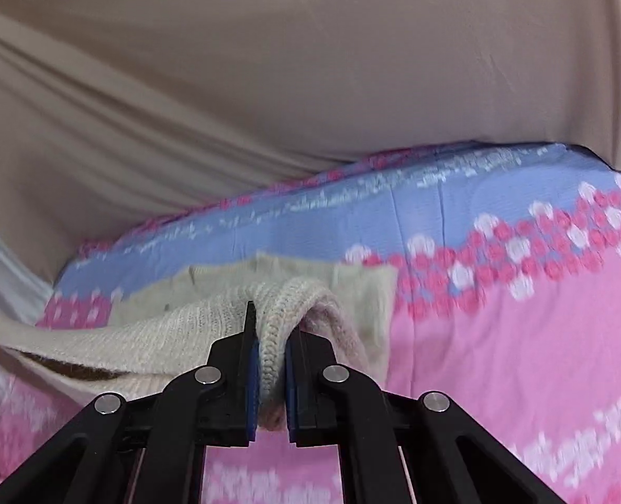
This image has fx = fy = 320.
Find the depth of pixel (x=503, y=389). No need to be exact.

around 11 inches

Please tell me the depth of pixel (x=140, y=217) as seen from the camera. No need to be exact.

around 24 inches

Is it pixel (x=54, y=316) or pixel (x=223, y=33) that's closer to the camera?

pixel (x=223, y=33)

Find the distance between pixel (x=9, y=88) and the camera. No need to be exact.

around 13 inches

